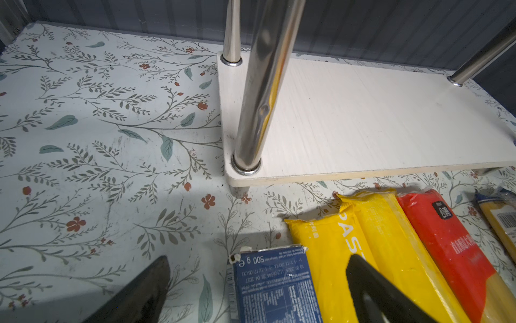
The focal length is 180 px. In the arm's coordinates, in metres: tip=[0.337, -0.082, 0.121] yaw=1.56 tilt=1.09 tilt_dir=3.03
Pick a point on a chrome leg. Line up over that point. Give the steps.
Chrome leg: pixel (276, 31)
Spot straight below the gripper: (241, 276)
Gap right in the picture ≈ -0.005 m, after correcting for the viewing angle (in raw pixels, the point is right of the landing spot)
Gap up in the picture ≈ 0.074 m
Picture right, in the arm's axes = (cos(yaw), sin(yaw)) = (cos(1.56), sin(1.56)) = (0.011, 1.000)
Picture up, in the arm's axes = (-sin(yaw), cos(yaw)) = (-1.000, 0.011)
Move = gap right × picture right + gap up × picture up = -0.005 × (0.011, 1.000) + 0.074 × (-1.000, 0.011) = (-0.074, -0.004) m
New position = tip + move = (0.337, -0.082) + (-0.074, -0.004) = (0.263, -0.086) m
Distance to move = √((-0.074)² + (-0.004)²) = 0.074 m
Already lined up (within 0.02 m)? 0.074 ≥ 0.02, so no
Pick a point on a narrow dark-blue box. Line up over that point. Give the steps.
Narrow dark-blue box: pixel (269, 276)
Spot straight below the gripper: (241, 276)
Gap right in the picture ≈ 0.025 m
Gap up in the picture ≈ -0.001 m
Picture right, in the arm's axes = (cos(yaw), sin(yaw)) = (cos(1.56), sin(1.56)) = (0.011, 1.000)
Picture up, in the arm's axes = (-sin(yaw), cos(yaw)) = (-1.000, 0.011)
Move = gap right × picture right + gap up × picture up = 0.025 × (0.011, 1.000) + (-0.001) × (-1.000, 0.011) = (0.001, 0.025) m
New position = tip + move = (0.337, -0.082) + (0.001, 0.025) = (0.338, -0.057) m
Distance to move = √(0.001² + 0.025²) = 0.025 m
Already lined up (within 0.02 m)? 0.025 ≥ 0.02, so no
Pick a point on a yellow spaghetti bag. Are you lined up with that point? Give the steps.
Yellow spaghetti bag: pixel (332, 236)
Spot straight below the gripper: (241, 276)
Gap right in the picture ≈ 0.097 m
Gap up in the picture ≈ 0.036 m
Picture right, in the arm's axes = (cos(yaw), sin(yaw)) = (cos(1.56), sin(1.56)) = (0.011, 1.000)
Picture up, in the arm's axes = (-sin(yaw), cos(yaw)) = (-1.000, 0.011)
Move = gap right × picture right + gap up × picture up = 0.097 × (0.011, 1.000) + 0.036 × (-1.000, 0.011) = (-0.035, 0.097) m
New position = tip + move = (0.337, -0.082) + (-0.035, 0.097) = (0.302, 0.015) m
Distance to move = √((-0.035)² + 0.097²) = 0.103 m
Lined up (within 0.02 m)? 0.103 ≥ 0.02, so no
